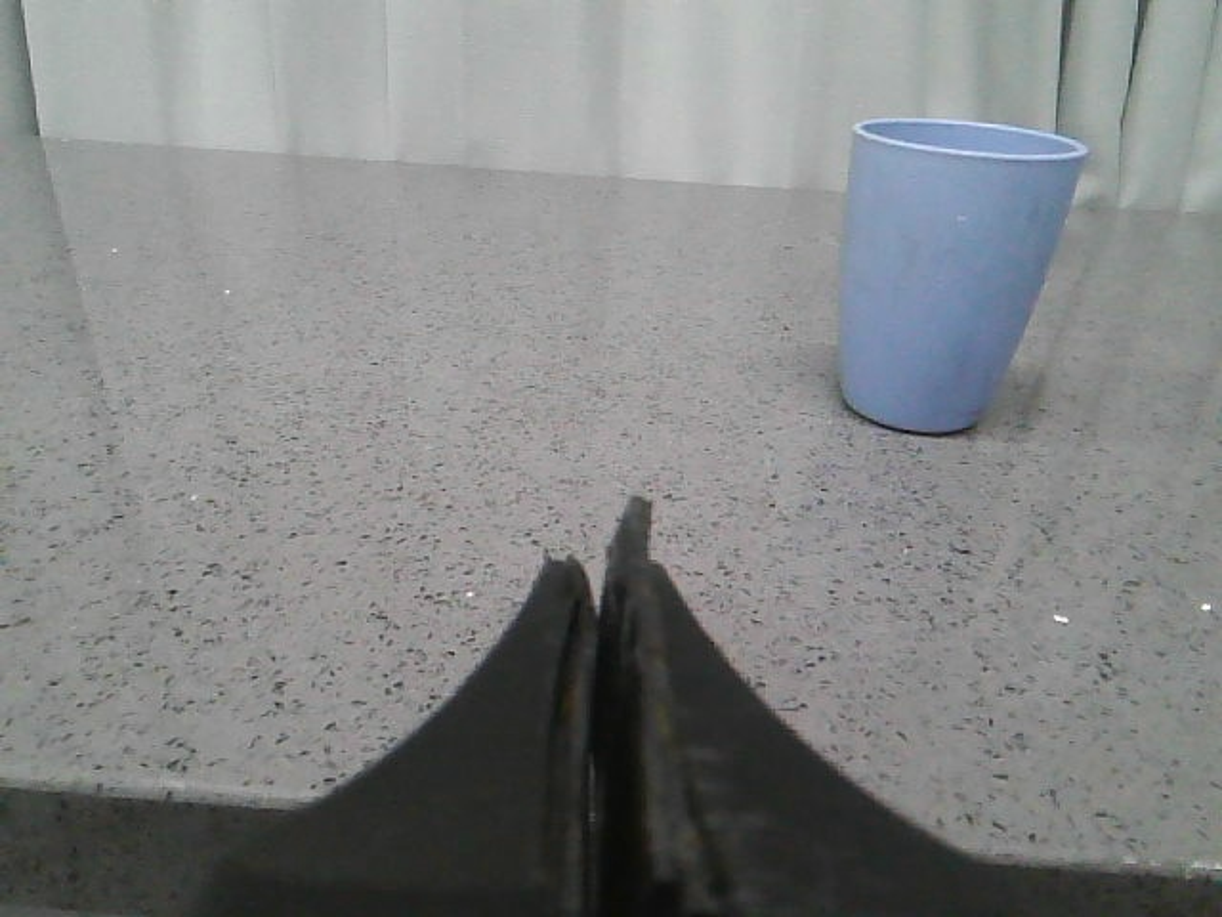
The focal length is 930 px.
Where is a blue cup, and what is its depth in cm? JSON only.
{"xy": [957, 214], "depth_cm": 30.8}
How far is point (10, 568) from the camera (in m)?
0.253
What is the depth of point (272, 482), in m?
0.300
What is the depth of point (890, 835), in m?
0.066
